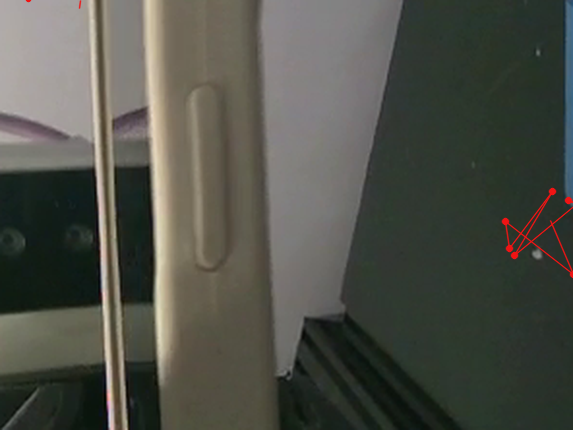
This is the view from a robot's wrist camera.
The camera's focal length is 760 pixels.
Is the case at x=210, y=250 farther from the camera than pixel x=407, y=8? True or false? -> false
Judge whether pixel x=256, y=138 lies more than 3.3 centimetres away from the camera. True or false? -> true
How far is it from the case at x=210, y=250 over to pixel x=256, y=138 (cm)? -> 1.0
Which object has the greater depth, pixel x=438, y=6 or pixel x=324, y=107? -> pixel x=324, y=107
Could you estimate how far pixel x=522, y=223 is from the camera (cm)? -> 44.0
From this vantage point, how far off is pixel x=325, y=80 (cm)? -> 69.1
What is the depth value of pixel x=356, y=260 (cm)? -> 64.9
